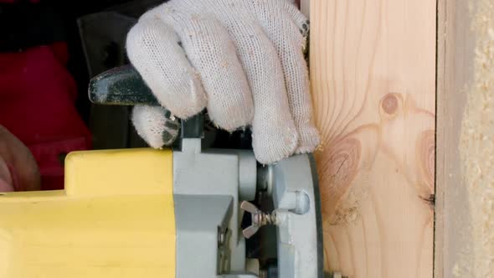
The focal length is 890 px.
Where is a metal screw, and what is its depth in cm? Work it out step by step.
Position in the image: (256, 218)
Edge pixels: (240, 208), (275, 224)
Apparent size = √((275 − 240)² + (224 − 208)²) = 38 px
Actual size ≈ 2.0 cm
Distance = focal length × actual size / apparent size = 890 × 2.0 / 38 = 46.8 cm
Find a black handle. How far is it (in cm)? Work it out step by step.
Position in the image: (134, 95)
Edge pixels: (93, 77), (202, 127)
Apparent size = √((202 − 93)² + (127 − 77)²) = 120 px
Actual size ≈ 6.4 cm
Distance = focal length × actual size / apparent size = 890 × 6.4 / 120 = 47.5 cm
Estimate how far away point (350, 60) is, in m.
0.514
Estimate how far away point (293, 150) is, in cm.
48.8
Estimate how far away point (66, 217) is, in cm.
47.3
